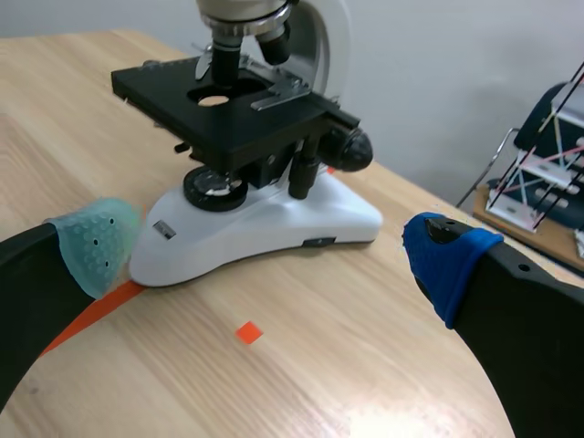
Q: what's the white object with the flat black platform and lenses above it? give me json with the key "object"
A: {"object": "microscope"}
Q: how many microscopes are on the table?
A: there's just one microscope.
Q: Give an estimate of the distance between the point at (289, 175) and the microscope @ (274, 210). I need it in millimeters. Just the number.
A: 42
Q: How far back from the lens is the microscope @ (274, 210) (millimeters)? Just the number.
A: 386
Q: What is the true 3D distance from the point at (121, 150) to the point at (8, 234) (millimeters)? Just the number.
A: 189
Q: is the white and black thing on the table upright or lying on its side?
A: it's standing upright.
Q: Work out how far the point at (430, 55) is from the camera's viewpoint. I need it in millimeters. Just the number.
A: 1205
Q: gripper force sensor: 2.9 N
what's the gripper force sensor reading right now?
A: 2.9 N
